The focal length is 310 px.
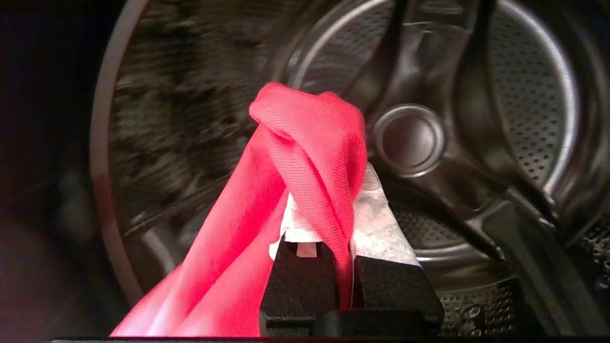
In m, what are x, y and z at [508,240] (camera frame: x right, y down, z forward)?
(0.302, 0.100, 0.458)

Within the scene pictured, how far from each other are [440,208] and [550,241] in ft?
0.525

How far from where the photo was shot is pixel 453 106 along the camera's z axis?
496mm

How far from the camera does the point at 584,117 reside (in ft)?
1.374

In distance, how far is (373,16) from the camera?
19.46 inches

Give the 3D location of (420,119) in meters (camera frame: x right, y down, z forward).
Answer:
(0.191, -0.091, 0.515)

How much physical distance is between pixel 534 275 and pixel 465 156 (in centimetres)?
20.0

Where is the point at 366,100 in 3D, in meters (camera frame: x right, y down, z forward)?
(0.104, -0.125, 0.531)

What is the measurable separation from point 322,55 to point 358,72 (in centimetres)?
6.8

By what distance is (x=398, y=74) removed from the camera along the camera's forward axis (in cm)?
50.1

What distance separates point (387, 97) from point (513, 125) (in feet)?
0.649

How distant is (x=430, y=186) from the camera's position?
0.538 meters

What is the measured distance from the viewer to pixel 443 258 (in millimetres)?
535

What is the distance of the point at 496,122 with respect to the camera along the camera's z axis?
0.485 m

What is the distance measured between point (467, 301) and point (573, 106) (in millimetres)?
322

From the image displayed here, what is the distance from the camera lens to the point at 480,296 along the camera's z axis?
18.66 inches

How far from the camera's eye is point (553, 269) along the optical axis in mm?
383

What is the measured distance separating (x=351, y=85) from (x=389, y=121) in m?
0.092
